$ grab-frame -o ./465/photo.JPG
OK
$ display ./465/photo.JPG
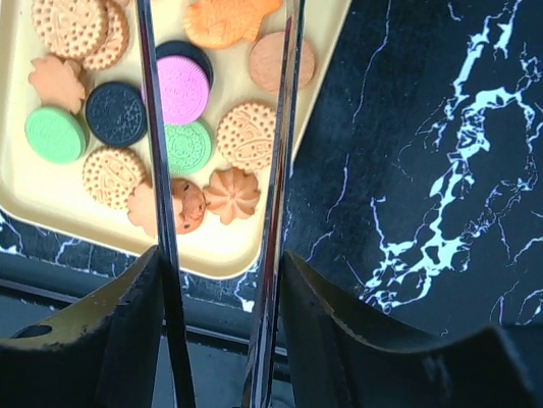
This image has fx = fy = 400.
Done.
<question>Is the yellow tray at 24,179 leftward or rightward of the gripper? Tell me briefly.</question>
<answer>With respect to the fingers, the yellow tray at 24,179 is located on the left.</answer>
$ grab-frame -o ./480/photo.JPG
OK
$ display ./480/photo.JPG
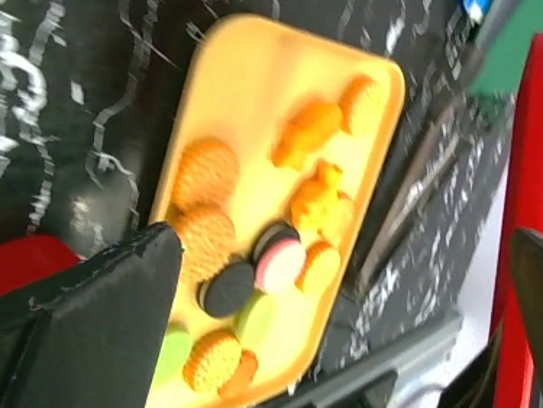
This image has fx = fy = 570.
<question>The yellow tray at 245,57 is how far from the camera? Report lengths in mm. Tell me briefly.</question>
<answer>Looking through the camera, the yellow tray at 245,57 is about 344 mm away.</answer>
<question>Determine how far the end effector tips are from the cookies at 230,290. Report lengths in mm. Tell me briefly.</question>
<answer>The gap from the gripper tips to the cookies at 230,290 is around 273 mm.</answer>
